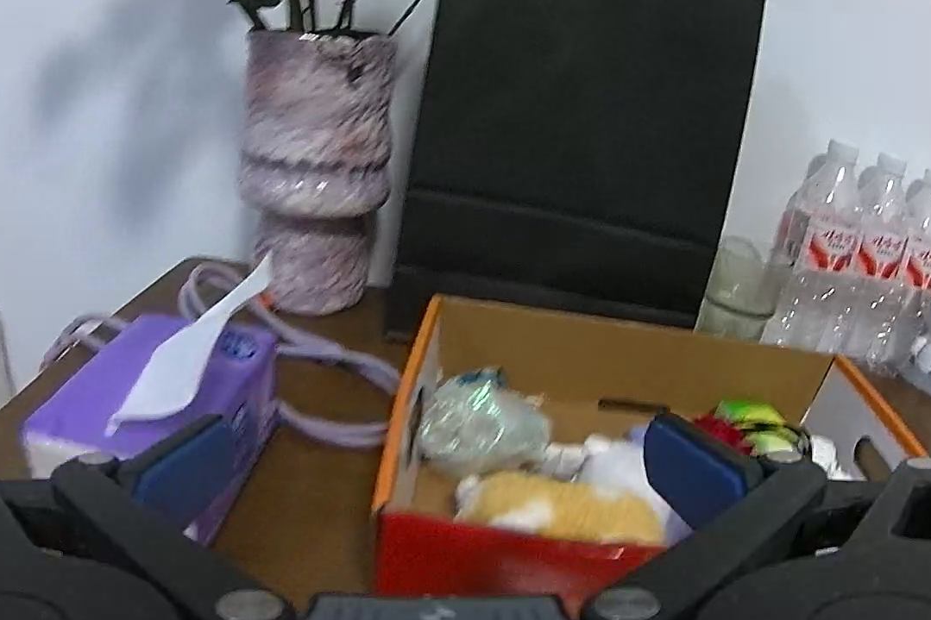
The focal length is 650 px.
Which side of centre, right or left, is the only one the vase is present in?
Left.
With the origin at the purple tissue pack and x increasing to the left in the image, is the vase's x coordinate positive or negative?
Negative.
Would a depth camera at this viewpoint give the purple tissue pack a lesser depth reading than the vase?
Yes.
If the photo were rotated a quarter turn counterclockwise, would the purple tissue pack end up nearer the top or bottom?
Bottom.
